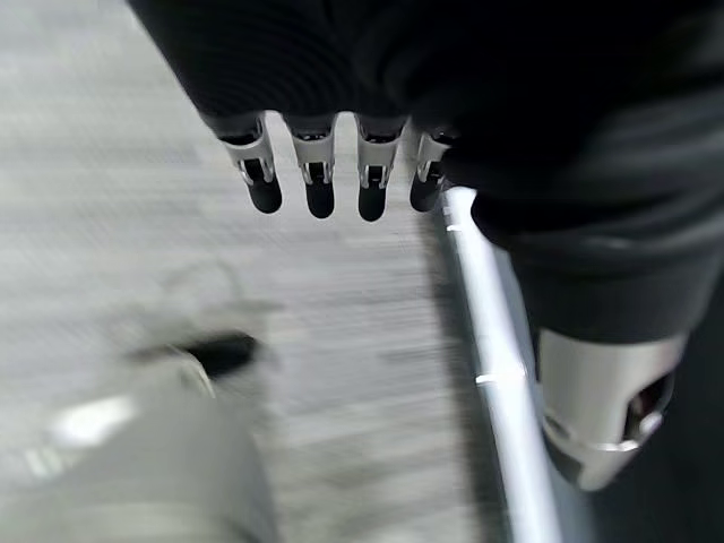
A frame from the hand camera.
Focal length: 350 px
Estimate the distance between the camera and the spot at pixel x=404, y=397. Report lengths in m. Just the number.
0.626
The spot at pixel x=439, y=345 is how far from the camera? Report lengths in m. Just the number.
0.671
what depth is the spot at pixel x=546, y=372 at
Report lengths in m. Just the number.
0.076
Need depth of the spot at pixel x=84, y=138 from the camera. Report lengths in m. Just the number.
0.595
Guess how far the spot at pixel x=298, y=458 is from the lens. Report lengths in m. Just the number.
0.553
